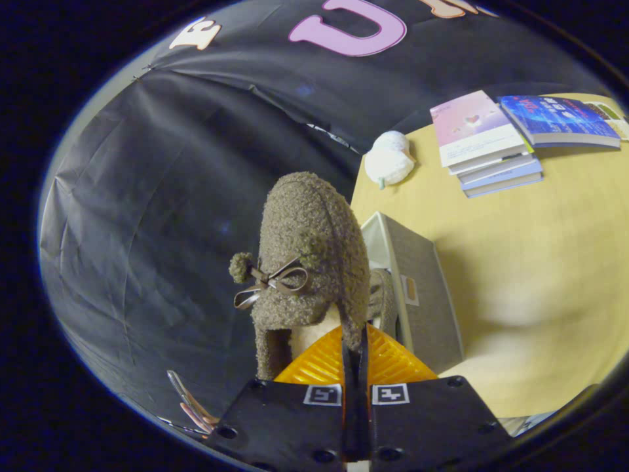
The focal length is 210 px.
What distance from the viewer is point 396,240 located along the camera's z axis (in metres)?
0.26

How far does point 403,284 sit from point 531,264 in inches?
8.60

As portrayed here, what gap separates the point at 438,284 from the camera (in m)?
0.29

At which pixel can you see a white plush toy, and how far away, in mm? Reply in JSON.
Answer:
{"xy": [388, 159], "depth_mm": 480}

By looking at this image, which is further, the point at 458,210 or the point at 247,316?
the point at 247,316

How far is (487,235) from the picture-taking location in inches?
10.91

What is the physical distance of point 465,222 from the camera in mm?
327

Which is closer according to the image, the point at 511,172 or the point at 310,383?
the point at 310,383

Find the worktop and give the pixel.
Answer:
(555,262)

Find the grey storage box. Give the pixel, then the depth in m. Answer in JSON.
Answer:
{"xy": [421, 298], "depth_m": 0.226}

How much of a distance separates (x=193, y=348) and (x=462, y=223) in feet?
2.62

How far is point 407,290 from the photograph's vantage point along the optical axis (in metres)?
0.21

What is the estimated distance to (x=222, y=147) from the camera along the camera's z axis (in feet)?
2.00

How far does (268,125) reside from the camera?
0.69 metres

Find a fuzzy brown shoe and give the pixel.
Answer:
(310, 242)

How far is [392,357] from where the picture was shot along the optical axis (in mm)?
87

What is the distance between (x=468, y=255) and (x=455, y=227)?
0.235 feet

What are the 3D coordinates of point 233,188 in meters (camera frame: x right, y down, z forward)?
(-0.260, -0.169, 0.632)

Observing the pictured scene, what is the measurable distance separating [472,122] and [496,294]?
370mm

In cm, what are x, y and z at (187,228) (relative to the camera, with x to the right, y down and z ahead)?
(-37.5, -2.9, 54.8)

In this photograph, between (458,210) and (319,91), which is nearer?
(458,210)
